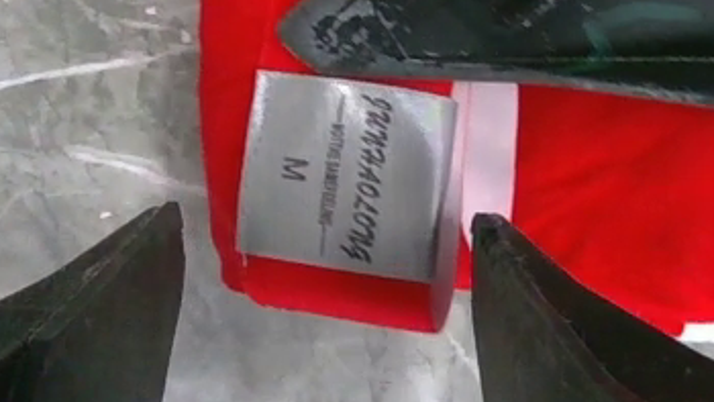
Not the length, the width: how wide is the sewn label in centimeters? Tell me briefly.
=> Width-wise, the sewn label comes in at 3.4 centimetres.
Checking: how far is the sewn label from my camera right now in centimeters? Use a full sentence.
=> The range from the camera to the sewn label is 14.9 centimetres.
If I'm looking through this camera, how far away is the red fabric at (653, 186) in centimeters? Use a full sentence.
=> In camera coordinates, the red fabric at (653, 186) has a depth of 18.0 centimetres.
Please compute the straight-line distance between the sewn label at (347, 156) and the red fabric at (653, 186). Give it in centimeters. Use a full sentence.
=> The actual distance between the sewn label at (347, 156) and the red fabric at (653, 186) is close to 7.0 centimetres.
